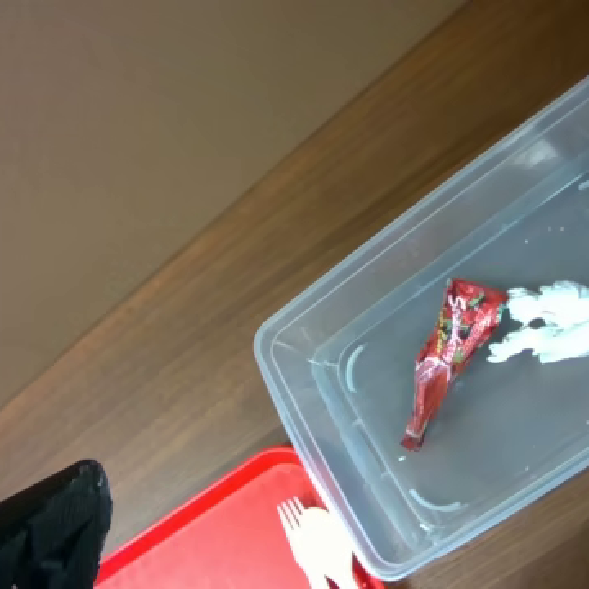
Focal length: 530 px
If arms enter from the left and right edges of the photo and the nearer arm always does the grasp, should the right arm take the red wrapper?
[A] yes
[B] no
[A]
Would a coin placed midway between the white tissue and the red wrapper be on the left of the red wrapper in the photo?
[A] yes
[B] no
[B]
